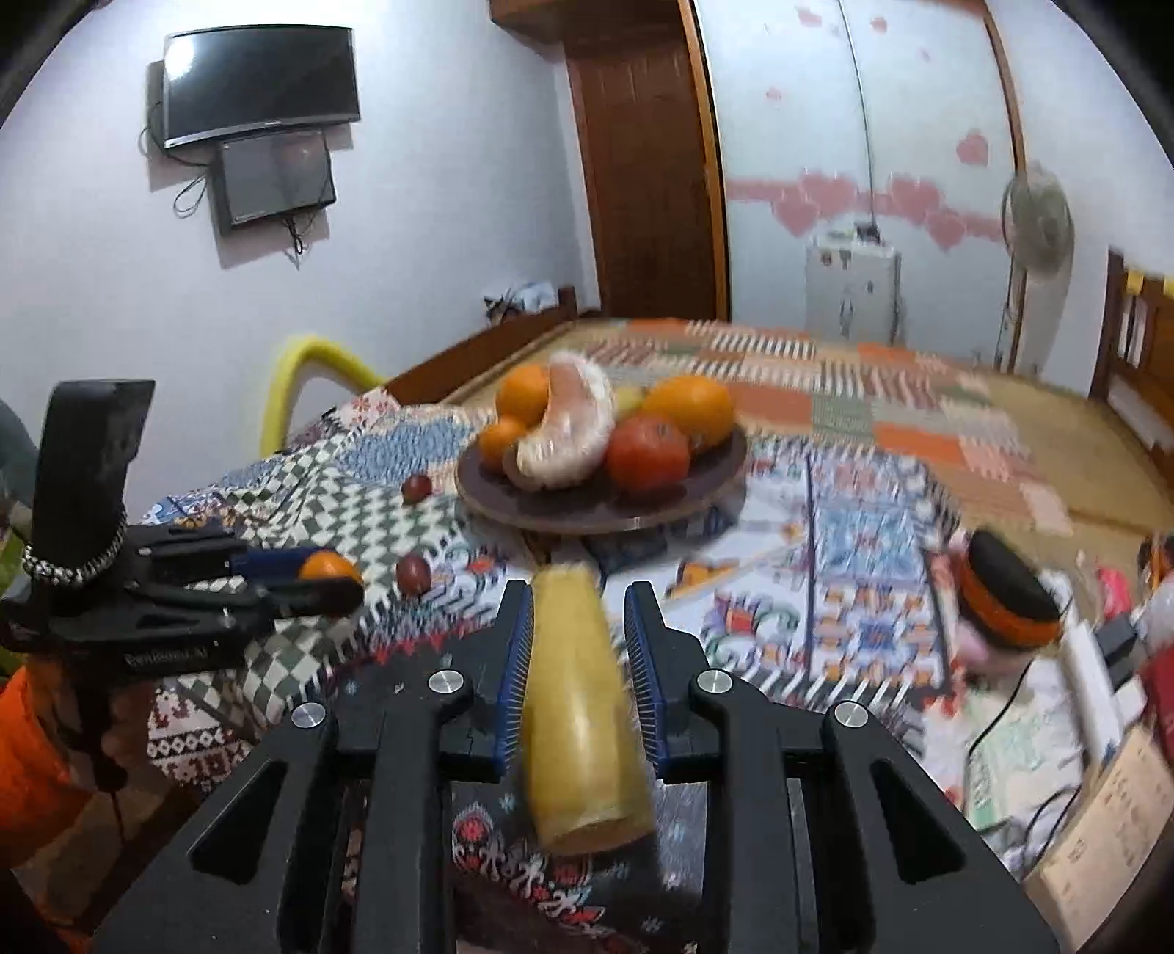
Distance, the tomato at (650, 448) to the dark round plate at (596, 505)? Best guess: 4.9 cm.
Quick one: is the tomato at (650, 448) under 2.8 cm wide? no
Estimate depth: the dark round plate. About 26.6 cm from the camera.
